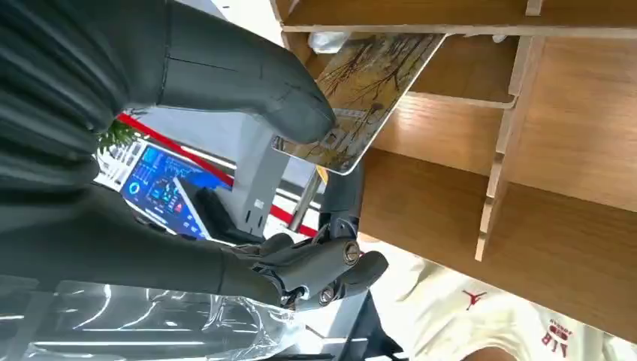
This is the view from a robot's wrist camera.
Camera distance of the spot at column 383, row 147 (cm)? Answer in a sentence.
From the viewpoint of this photo, the spot at column 383, row 147 is 25.6cm away.

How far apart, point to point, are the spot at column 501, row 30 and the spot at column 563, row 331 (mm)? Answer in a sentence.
As the crow flies, the spot at column 501, row 30 to the spot at column 563, row 331 is 943mm.

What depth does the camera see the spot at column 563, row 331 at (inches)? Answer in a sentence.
The range from the camera to the spot at column 563, row 331 is 30.3in.

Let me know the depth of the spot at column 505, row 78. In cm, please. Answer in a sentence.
Looking through the camera, the spot at column 505, row 78 is about 12.2cm away.

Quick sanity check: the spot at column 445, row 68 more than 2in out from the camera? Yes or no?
Yes

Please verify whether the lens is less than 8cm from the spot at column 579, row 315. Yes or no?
No

